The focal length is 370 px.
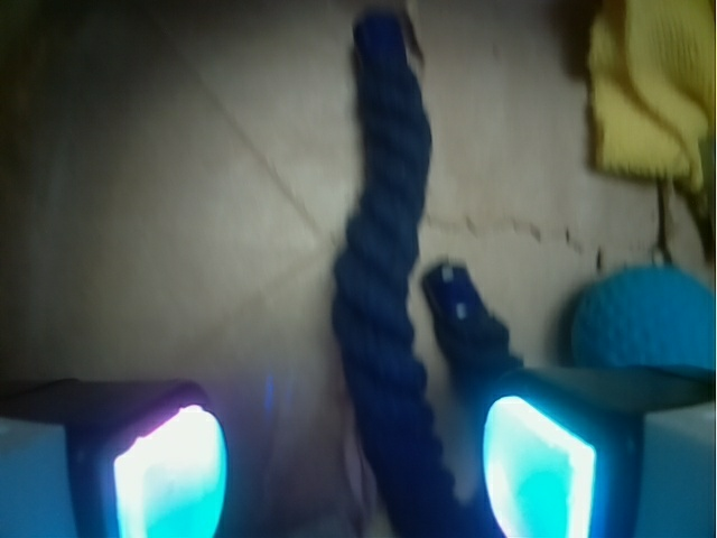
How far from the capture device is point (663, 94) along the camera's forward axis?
0.12 metres

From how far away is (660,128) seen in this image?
0.399ft

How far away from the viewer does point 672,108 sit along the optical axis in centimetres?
11.8

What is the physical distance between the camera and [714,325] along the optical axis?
94 millimetres
